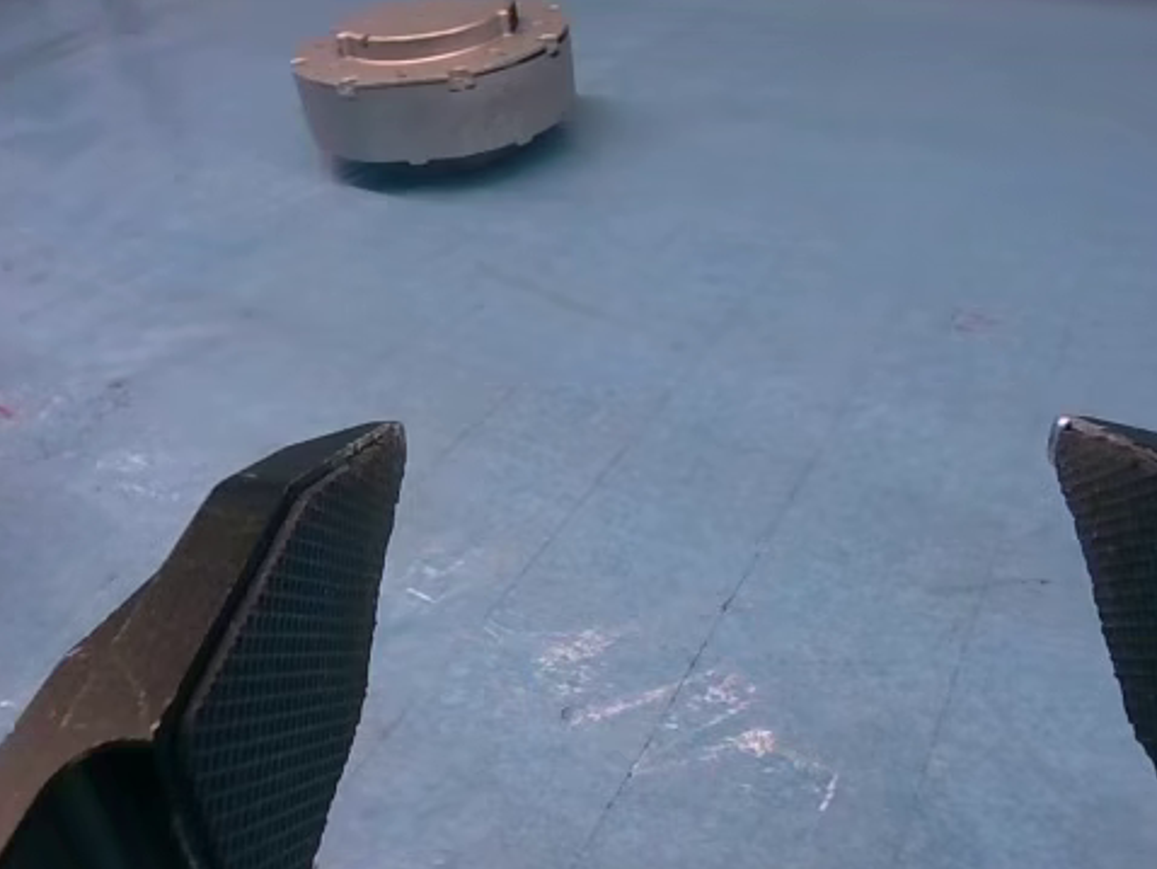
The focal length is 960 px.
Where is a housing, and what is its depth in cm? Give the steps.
Position in the image: (436, 78)
Edge pixels: (297, 93), (572, 70)
Size in pixels = √((572 - 297)² + (93 - 70)²) = 276 px
Actual size ≈ 9.1 cm
Distance from the camera = focal length × actual size / size in pixels = 960 × 9.1 / 276 = 31.7 cm
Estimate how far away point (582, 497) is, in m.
0.189
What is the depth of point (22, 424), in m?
0.221
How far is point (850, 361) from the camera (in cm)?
21.7
